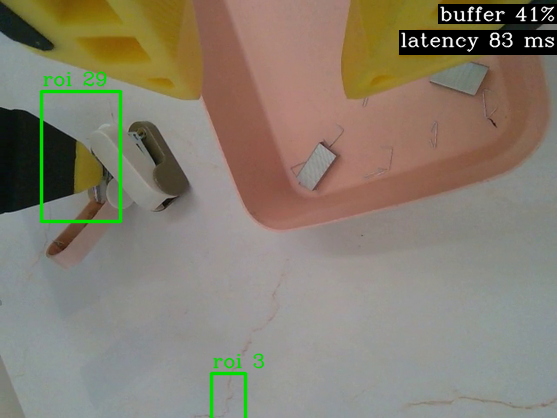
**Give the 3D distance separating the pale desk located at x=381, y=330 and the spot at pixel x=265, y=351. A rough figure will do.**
The distance is about 95 mm.

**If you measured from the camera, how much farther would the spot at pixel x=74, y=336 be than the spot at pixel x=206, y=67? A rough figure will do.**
By about 222 mm.

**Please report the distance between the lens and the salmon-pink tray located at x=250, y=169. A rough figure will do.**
Around 184 mm.

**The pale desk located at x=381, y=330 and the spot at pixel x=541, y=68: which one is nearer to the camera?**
The spot at pixel x=541, y=68, it seems.

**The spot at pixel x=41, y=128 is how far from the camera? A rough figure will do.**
204 mm.

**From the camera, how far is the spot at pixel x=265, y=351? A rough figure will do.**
Close to 258 mm.

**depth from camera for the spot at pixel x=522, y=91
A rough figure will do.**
It's about 143 mm away.

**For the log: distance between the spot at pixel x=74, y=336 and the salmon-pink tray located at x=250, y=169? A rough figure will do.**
~359 mm

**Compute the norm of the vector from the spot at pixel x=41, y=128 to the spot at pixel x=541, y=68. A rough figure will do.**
Around 257 mm.

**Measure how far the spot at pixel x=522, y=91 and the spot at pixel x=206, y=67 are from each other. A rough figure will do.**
Approximately 148 mm.

